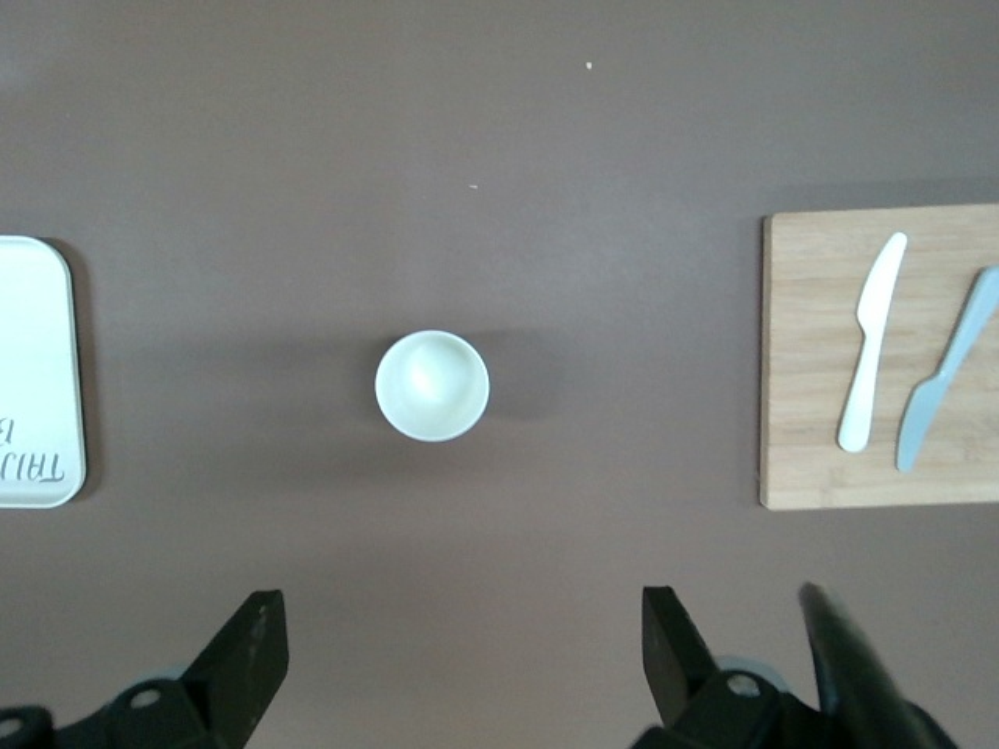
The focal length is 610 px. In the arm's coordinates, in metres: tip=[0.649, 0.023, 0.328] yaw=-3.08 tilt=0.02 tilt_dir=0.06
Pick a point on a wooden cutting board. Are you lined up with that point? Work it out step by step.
Wooden cutting board: at (814, 359)
Spot straight below the gripper: (494, 403)
Gap right in the picture ≈ 0.255 m
Gap up in the picture ≈ 0.034 m
Picture right, in the arm's axes = (cos(yaw), sin(yaw)) = (cos(-3.08), sin(-3.08)) = (-0.998, -0.062)
Picture up, in the arm's axes = (-sin(yaw), cos(yaw)) = (0.062, -0.998)
Move = gap right * picture right + gap up * picture up = 0.255 * (-0.998, -0.062) + 0.034 * (0.062, -0.998) = (-0.252, -0.050) m
New position = tip + move = (0.649, 0.023) + (-0.252, -0.050) = (0.397, -0.027) m
Length of the move = sqrt((-0.252)^2 + (-0.050)^2) = 0.257 m
Lined up (within 0.02 m)? 0.257 >= 0.02, so no
